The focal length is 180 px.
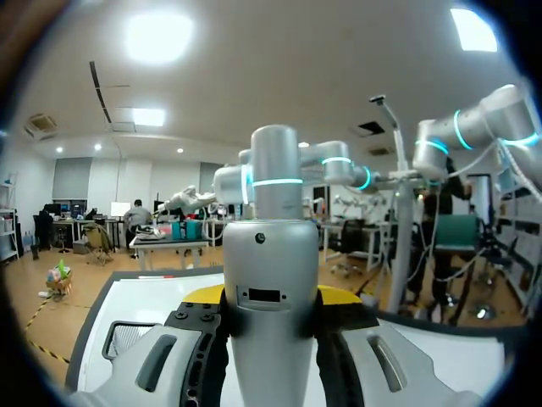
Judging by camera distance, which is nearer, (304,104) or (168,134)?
(304,104)

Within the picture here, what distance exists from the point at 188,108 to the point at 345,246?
3.387m

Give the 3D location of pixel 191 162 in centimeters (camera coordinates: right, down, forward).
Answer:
(-236.4, -134.7, 457.3)

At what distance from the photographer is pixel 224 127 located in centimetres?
314.0

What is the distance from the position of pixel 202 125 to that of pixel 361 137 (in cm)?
322.3

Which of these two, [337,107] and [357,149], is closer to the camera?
[337,107]

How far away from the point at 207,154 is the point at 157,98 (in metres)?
2.545

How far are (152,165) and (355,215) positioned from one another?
5.216 metres

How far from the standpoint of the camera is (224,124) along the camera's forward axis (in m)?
3.001

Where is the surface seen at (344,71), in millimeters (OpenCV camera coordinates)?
(804, -1615, 1520)

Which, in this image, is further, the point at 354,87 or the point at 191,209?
the point at 354,87

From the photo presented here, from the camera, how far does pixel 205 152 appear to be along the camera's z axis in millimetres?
4203

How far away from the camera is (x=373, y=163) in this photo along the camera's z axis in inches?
168.31

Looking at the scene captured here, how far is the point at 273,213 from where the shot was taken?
1.065ft

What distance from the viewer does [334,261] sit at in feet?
11.034

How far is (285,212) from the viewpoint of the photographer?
32.6 cm

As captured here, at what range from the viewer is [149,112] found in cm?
209.6

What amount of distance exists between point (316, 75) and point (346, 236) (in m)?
2.362

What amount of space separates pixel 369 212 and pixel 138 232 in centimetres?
353.7

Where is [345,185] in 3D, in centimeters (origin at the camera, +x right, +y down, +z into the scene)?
(31.7, -11.1, 76.0)

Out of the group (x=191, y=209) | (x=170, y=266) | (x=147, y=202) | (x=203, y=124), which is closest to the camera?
(x=191, y=209)

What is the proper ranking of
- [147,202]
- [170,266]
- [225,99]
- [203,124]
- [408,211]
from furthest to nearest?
[147,202]
[203,124]
[170,266]
[225,99]
[408,211]

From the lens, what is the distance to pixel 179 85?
5.552 ft
